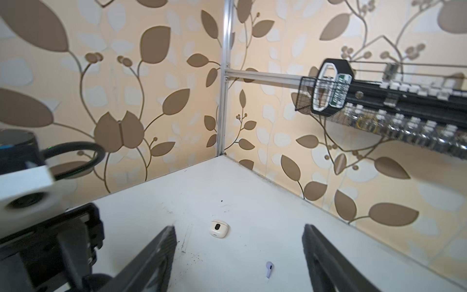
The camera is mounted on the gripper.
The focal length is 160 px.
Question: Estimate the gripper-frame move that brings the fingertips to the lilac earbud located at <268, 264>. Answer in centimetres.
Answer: right by 7.3 cm, down by 34.1 cm, forward by 16.8 cm

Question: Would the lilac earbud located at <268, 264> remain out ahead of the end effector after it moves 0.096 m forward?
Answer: yes

